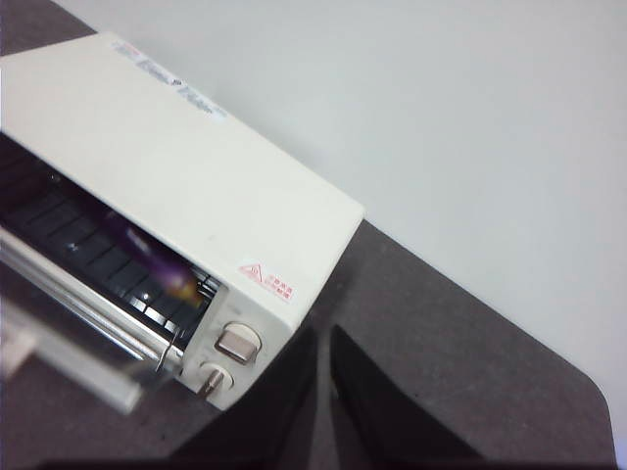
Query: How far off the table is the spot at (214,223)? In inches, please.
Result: 8.0 in.
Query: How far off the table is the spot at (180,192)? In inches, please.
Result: 8.0 in.
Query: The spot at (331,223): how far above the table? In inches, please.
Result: 7.9 in.
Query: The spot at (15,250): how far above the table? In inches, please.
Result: 1.8 in.
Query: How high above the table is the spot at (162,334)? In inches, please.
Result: 2.6 in.
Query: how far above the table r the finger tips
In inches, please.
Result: 15.1 in.
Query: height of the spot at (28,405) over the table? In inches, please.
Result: 0.0 in.
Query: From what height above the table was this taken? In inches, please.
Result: 18.9 in.
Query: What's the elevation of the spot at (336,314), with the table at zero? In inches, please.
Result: 0.0 in.
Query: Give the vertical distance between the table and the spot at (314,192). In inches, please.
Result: 7.9 in.
